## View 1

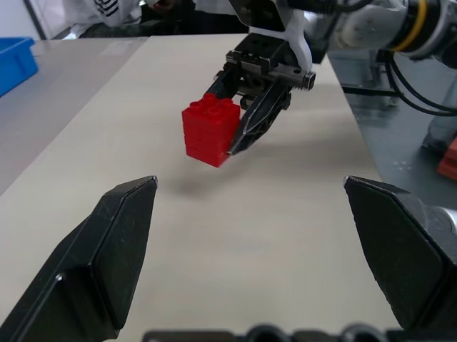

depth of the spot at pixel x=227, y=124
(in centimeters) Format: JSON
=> {"value_cm": 21.5}
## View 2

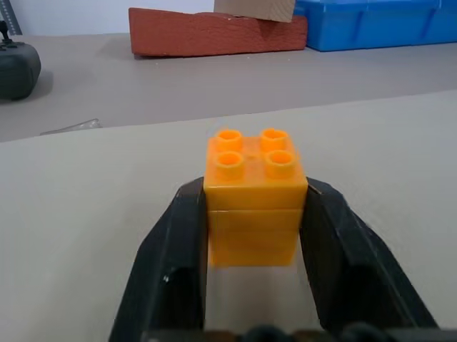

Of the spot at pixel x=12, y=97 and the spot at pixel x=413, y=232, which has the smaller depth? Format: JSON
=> {"value": "spot at pixel x=413, y=232"}
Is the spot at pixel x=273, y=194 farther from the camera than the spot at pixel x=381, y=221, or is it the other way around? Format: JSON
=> {"value": "spot at pixel x=381, y=221"}
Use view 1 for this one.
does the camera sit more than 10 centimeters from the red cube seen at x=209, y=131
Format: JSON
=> {"value": true}
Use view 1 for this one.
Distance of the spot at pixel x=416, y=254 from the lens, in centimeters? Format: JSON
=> {"value_cm": 6.6}
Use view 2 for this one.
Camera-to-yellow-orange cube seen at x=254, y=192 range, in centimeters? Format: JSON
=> {"value_cm": 8.1}
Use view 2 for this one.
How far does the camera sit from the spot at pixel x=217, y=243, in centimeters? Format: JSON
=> {"value_cm": 9.5}
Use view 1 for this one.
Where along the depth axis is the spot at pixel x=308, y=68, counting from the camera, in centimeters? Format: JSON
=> {"value_cm": 24.0}
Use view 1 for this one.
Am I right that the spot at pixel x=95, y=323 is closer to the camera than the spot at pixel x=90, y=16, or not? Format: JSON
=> {"value": true}
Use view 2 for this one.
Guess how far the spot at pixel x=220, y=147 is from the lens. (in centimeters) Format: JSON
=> {"value_cm": 9.3}
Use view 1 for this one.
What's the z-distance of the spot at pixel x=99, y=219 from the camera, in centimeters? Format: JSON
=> {"value_cm": 6.8}
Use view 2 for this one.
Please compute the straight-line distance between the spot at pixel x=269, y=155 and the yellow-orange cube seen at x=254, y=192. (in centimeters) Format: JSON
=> {"value_cm": 1.3}
